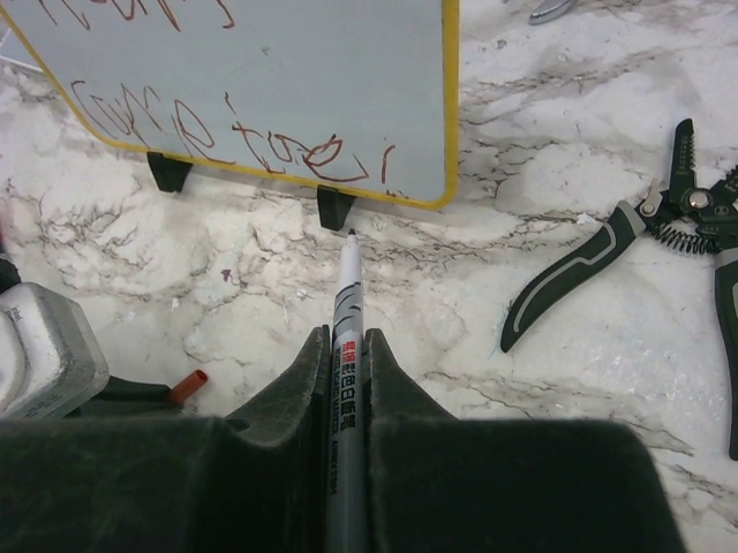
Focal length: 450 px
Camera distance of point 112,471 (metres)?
roughly 0.033m
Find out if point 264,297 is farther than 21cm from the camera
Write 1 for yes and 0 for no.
1
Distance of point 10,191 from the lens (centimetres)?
roughly 41.0cm
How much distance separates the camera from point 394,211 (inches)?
roughly 11.5in
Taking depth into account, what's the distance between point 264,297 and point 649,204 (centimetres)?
roughly 23.7cm
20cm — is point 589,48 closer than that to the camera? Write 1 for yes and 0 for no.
0
